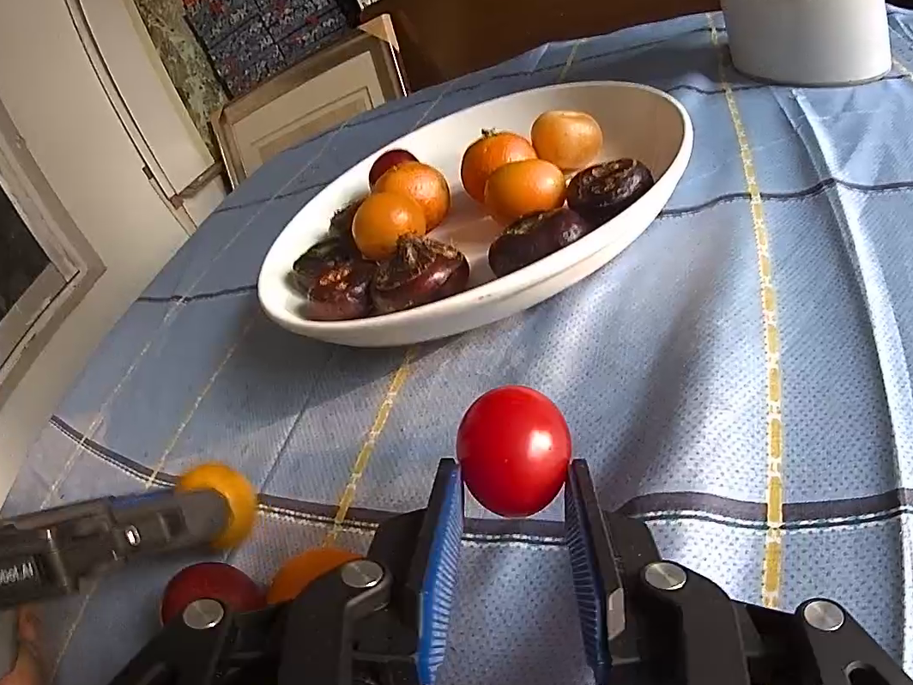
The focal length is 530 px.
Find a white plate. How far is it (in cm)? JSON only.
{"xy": [642, 123], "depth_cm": 28.5}
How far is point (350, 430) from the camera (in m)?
0.217
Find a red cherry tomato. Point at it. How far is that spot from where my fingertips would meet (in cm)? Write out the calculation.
Where the fingertips would meet: pixel (519, 486), depth ≈ 12.9 cm
Red cherry tomato: pixel (513, 448), depth ≈ 11.5 cm
Ahead = object depth − fingertip depth = 11.5 − 12.9 = -1.4 cm
Right of the fingertips ≈ -0.1 cm
Down from the fingertips ≈ -1.3 cm
Total distance = √(ahead² + right² + down²) = √((-1.4)² + (-0.1)² + (-1.3)²) = 1.9 cm
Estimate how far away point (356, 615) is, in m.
0.070
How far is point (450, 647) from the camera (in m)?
0.134
